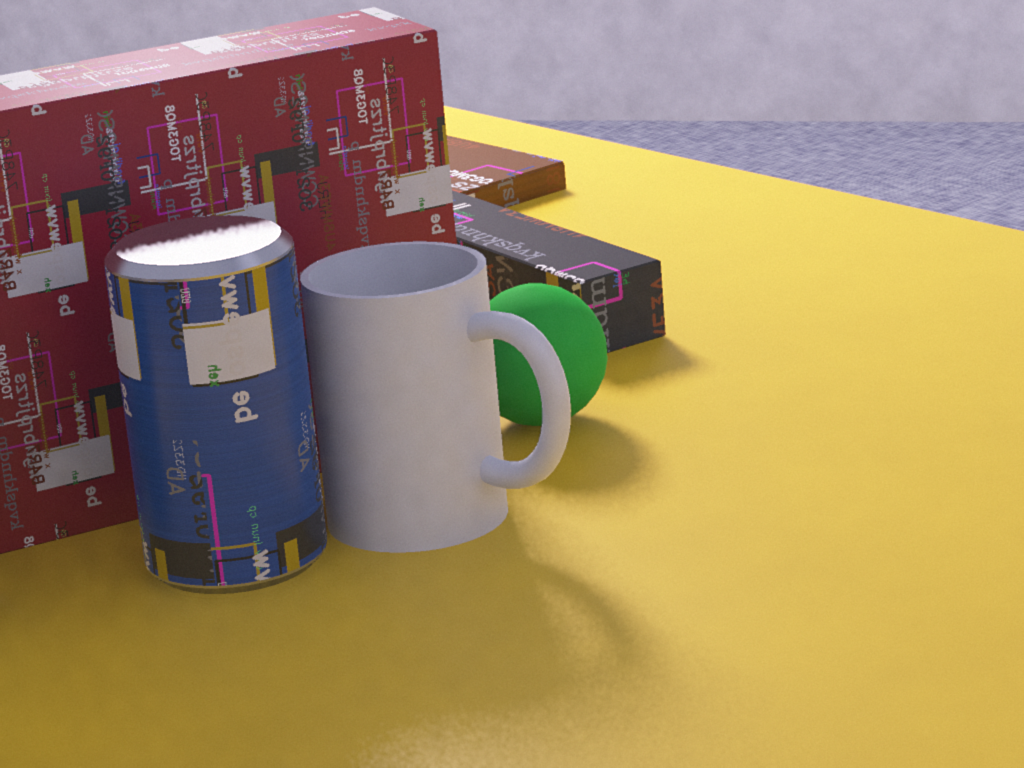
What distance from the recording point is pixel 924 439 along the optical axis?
108.0 centimetres

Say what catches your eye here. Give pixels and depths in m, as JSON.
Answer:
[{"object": "can", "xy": [217, 402], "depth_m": 0.966}]

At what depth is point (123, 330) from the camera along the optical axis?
0.972 m

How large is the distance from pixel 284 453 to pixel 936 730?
0.849ft

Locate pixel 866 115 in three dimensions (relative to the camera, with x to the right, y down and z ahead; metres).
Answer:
(0.578, -0.438, 4.598)

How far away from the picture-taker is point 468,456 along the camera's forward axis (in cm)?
101.3

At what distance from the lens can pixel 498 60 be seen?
4.774 metres

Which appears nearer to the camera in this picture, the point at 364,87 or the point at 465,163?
the point at 364,87

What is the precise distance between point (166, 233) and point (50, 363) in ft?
0.260

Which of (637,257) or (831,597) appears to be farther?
(637,257)

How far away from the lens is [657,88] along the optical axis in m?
4.699

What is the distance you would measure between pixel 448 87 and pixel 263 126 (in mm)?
3795

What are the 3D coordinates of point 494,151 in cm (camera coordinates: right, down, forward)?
(-0.9, -12.2, 148.1)

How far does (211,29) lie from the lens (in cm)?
492.8

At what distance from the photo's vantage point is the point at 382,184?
1.077 metres

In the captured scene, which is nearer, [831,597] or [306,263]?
[831,597]

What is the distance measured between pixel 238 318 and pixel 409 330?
64mm

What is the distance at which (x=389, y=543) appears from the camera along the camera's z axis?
3.335 feet
